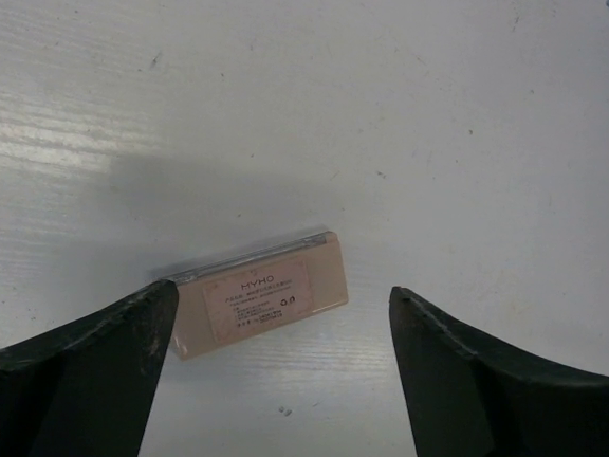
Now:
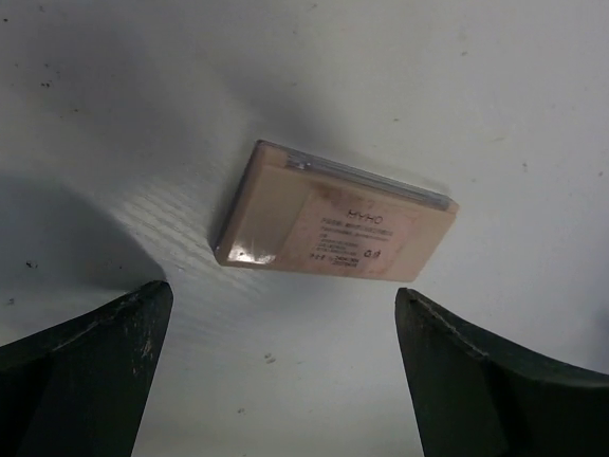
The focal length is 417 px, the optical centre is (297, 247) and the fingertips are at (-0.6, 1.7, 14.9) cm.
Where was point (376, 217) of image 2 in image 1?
[267, 277]
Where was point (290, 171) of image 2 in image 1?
[183, 285]
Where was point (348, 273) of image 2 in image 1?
[280, 322]
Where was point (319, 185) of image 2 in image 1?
[207, 282]
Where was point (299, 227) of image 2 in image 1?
[213, 314]
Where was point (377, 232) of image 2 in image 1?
[277, 285]
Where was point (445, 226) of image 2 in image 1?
[336, 252]
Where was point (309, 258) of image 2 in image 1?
[238, 328]
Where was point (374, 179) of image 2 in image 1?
[251, 256]
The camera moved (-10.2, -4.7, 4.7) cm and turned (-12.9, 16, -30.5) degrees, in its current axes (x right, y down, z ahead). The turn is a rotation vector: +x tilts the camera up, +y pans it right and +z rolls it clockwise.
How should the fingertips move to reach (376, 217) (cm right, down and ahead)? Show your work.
Match in image 1: (267, 277)
Lens distortion: small
Without the rotation = (267, 277) rotated by (12.9, -16, 30.5) degrees = (162, 132)
Disparity in x = 162 - 376 = -214 px
Pixels from centre = 162 - 297 = -135 px
Depth = (focal length * move right - pixels from centre * move ahead) / disparity = (417 * (-10.2) - (-135) * 4.7) / (-214) = (-4253.4 - (-634.5)) / (-214) = -3618.9 / (-214) = 16.9 cm
Right of the camera = (x - centre x) * depth / focal length = (376 - 297) * 16.9 / 417 = 3.2 cm
Down from the camera = (y - centre y) * depth / focal length = (217 - 247) * 16.9 / 417 = -1.2 cm
Offset = (right, down, depth) - fingertips = (3.2, -1.2, 16.9) - (-0.6, 1.7, 14.9) = (3.8, -2.9, 2.0) cm
If I closed now, would that point be between the fingertips? no
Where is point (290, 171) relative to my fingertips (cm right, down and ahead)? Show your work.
Match in image 1: (183, 285)
Lens distortion: small
Without the rotation = (183, 285) rotated by (12.9, -16, 30.5) degrees = (67, 86)
Disparity in x = 67 - 290 = -223 px
Pixels from centre = 67 - 297 = -230 px
Depth = (focal length * move right - pixels from centre * move ahead) / disparity = (417 * (-10.2) - (-230) * 4.7) / (-223) = (-4253.4 - (-1081)) / (-223) = -3172.4 / (-223) = 14.2 cm
Right of the camera = (x - centre x) * depth / focal length = (290 - 297) * 14.2 / 417 = -0.2 cm
Down from the camera = (y - centre y) * depth / focal length = (171 - 247) * 14.2 / 417 = -2.6 cm
Offset = (right, down, depth) - fingertips = (-0.2, -2.6, 14.2) - (-0.6, 1.7, 14.9) = (0.4, -4.3, -0.7) cm
If I closed now, would that point be between the fingertips? no
